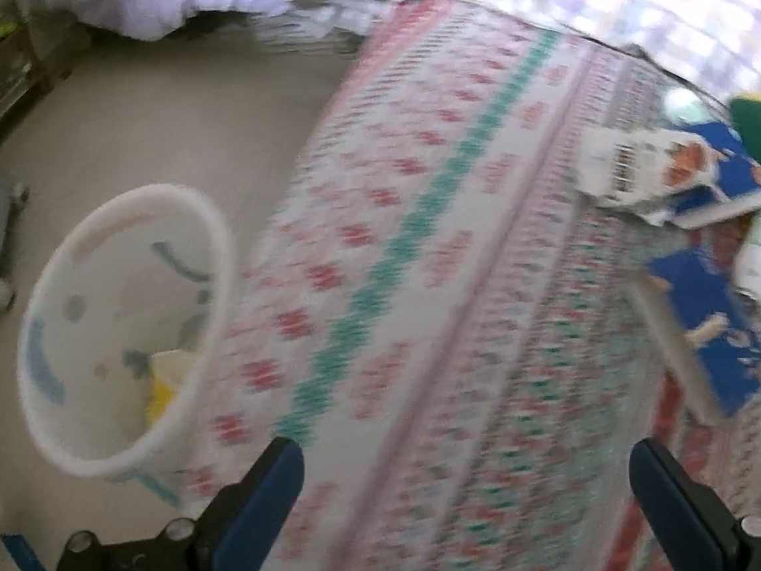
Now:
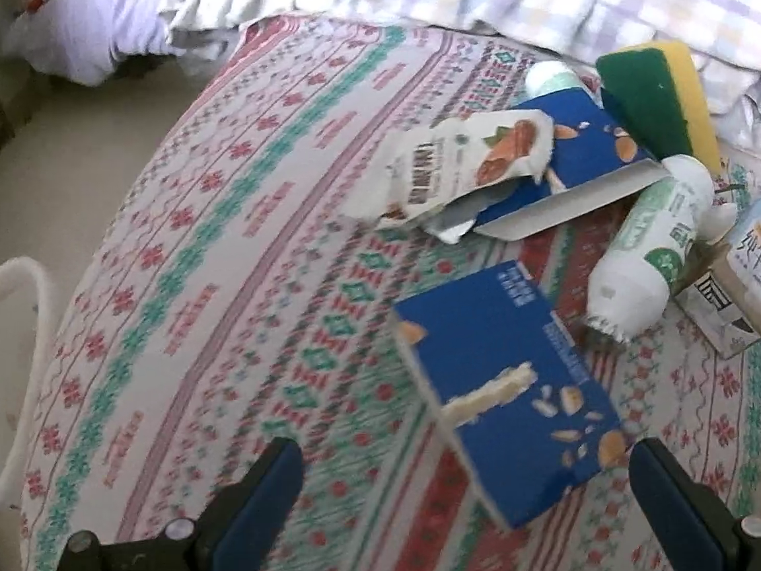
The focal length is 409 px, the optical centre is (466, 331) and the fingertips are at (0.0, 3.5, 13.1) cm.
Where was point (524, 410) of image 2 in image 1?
[724, 342]
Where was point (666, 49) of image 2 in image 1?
out of view
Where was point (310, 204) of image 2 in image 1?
[531, 175]
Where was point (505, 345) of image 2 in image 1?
[706, 299]
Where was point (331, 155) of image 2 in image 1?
[536, 137]
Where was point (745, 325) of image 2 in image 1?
out of view
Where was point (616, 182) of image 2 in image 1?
[753, 198]
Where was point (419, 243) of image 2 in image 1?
[626, 221]
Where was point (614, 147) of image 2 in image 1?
[751, 173]
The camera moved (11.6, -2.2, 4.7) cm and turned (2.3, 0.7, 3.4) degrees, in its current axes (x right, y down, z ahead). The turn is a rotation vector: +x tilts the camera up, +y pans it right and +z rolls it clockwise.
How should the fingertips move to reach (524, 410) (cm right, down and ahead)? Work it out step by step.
Same point in image 1: (724, 342)
Lens distortion: too large to triangulate
Depth ≈ 14.0 cm
Right of the camera = (x - centre x) * depth / focal length = (524 - 466) * 14.0 / 409 = 2.0 cm
Down from the camera = (y - centre y) * depth / focal length = (410 - 331) * 14.0 / 409 = 2.7 cm
From the fingertips = (right, down, depth) - fingertips = (2.0, 2.7, 14.0) - (0.0, 3.5, 13.1) = (2.0, -0.8, 0.9) cm
Would closing now pinch that exact spot? maybe
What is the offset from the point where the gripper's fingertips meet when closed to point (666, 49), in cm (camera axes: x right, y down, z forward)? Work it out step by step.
Same point in image 1: out of view, so can't triangulate
Depth ≈ 15.6 cm
Right of the camera ≈ 10.5 cm
Down from the camera ≈ -14.7 cm
From the fingertips = (right, down, depth) - fingertips = (10.5, -14.7, 15.6) - (0.0, 3.5, 13.1) = (10.5, -18.2, 2.5) cm
Would closing now pinch that exact spot? no
